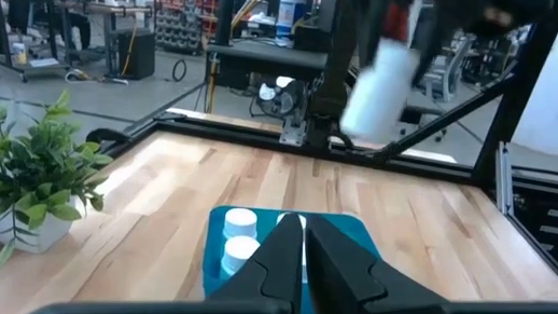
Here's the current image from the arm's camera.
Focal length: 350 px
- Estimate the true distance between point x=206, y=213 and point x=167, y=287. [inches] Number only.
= 6.1
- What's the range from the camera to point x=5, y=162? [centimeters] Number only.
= 36.9
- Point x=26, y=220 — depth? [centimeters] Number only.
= 34.6
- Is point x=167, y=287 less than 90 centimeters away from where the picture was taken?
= Yes.
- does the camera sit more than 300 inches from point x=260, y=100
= No.
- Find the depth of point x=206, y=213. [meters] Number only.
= 0.517
